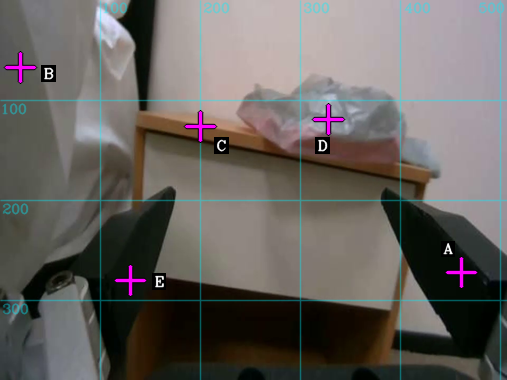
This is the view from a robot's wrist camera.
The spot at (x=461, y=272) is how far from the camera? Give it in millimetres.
77 millimeters
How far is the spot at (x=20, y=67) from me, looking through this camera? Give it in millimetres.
115 millimeters
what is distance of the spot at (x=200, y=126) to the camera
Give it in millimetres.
304 millimeters
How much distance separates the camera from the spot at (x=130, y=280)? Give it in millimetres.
85 millimeters
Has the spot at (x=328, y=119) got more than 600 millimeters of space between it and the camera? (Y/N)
N
